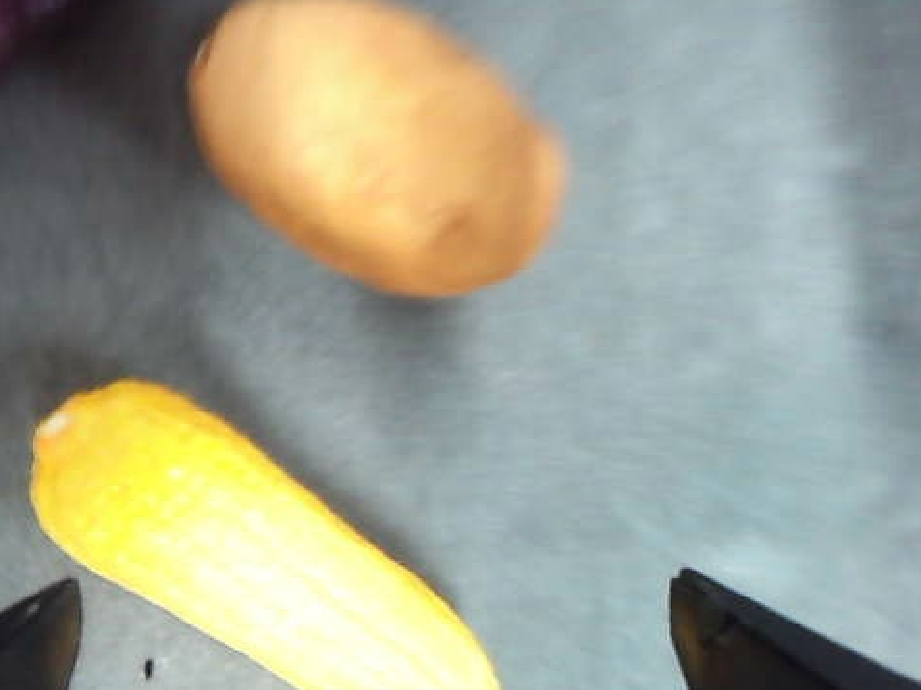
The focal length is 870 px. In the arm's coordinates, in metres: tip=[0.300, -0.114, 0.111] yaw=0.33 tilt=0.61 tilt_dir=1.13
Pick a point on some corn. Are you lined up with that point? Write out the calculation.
Corn: pixel (259, 561)
Spot straight below the gripper: (257, 571)
Gap right in the picture: about 0.000 m
Gap up in the picture: about 0.002 m
Picture right, in the arm's axes = (cos(yaw), sin(yaw)) = (cos(0.33), sin(0.33)) = (0.946, 0.324)
Picture up, in the arm's axes = (-sin(yaw), cos(yaw)) = (-0.324, 0.946)
Move = gap right * picture right + gap up * picture up = 0.000 * (0.946, 0.324) + 0.002 * (-0.324, 0.946) = (-0.001, 0.002) m
New position = tip + move = (0.300, -0.114) + (-0.001, 0.002) = (0.299, -0.112) m
Length of the move = sqrt((-0.001)^2 + 0.002^2) = 0.002 m
Lined up (within 0.02 m)? 0.002 < 0.02, so yes
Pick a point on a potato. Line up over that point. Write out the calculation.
Potato: pixel (376, 137)
Spot straight below the gripper: (257, 571)
Gap right in the picture: about 0.021 m
Gap up in the picture: about 0.091 m
Picture right, in the arm's axes = (cos(yaw), sin(yaw)) = (cos(0.33), sin(0.33)) = (0.946, 0.324)
Picture up, in the arm's axes = (-sin(yaw), cos(yaw)) = (-0.324, 0.946)
Move = gap right * picture right + gap up * picture up = 0.021 * (0.946, 0.324) + 0.091 * (-0.324, 0.946) = (-0.010, 0.093) m
New position = tip + move = (0.300, -0.114) + (-0.010, 0.093) = (0.290, -0.021) m
Length of the move = sqrt((-0.010)^2 + 0.093^2) = 0.094 m
Lined up to begin with (within 0.02 m)? 0.094 >= 0.02, so no
